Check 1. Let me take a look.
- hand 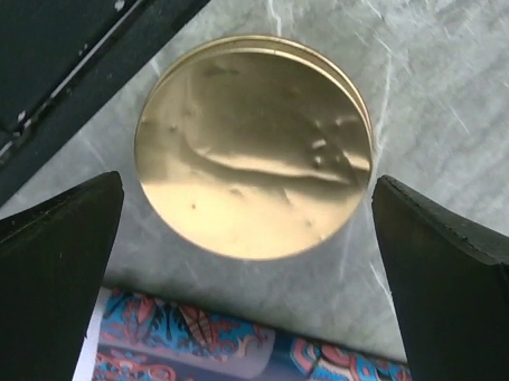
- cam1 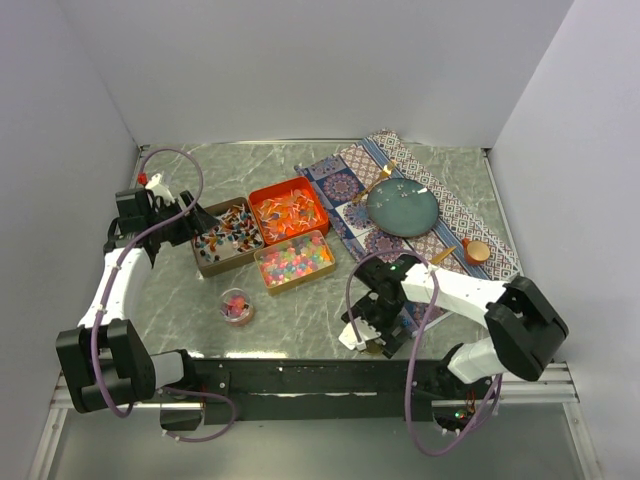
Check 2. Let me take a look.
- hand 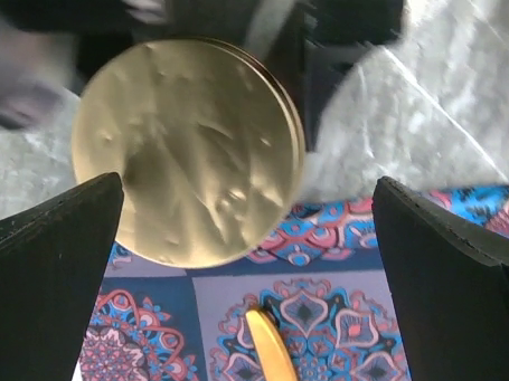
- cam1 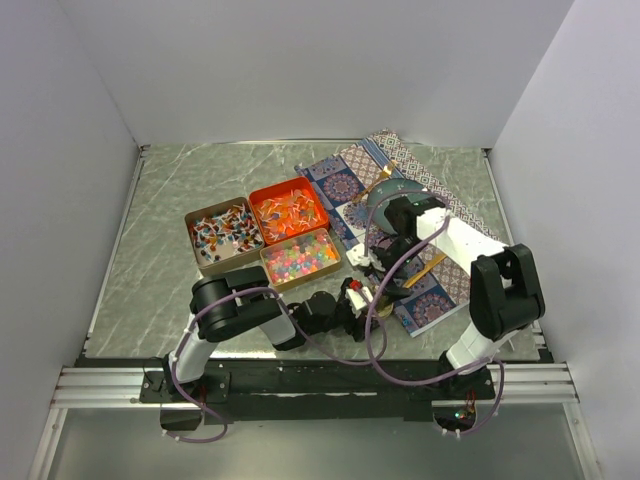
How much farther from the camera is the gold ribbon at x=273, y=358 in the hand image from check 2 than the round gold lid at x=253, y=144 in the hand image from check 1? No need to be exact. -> 9 cm
